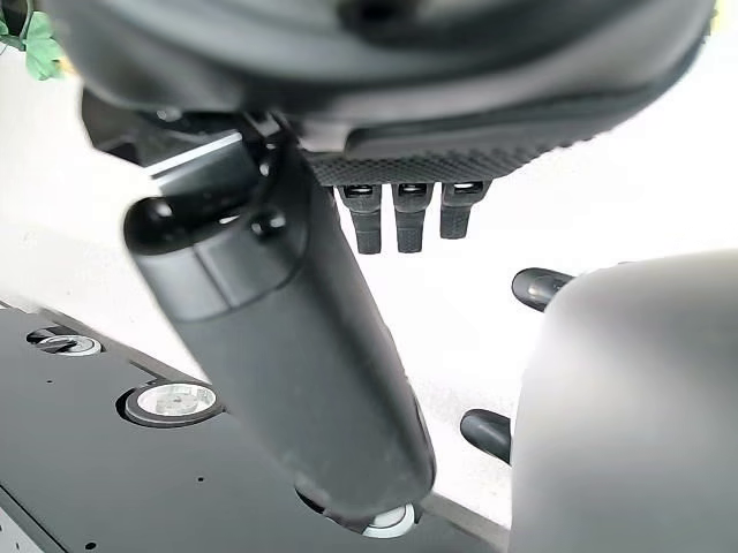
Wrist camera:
> i need the depth for point 570,533
Use m. A rough figure will do.
0.08 m.
> Measured from the camera, is point 614,184 farther than point 454,172? Write 1 for yes and 0 for no.
1
> How far away does point 637,285 sit from the point where this was shot? Use m. A rough figure will do.
0.11 m.
> Which is more close to camera, point 343,449 or point 631,305?
Point 343,449.
> Work out how far point 567,358 is from the camera's viewpoint. Use m. A rough figure will do.
0.10 m.
> Straight-line distance, point 454,172 to point 637,285? Use m. A rough figure will do.
0.07 m.
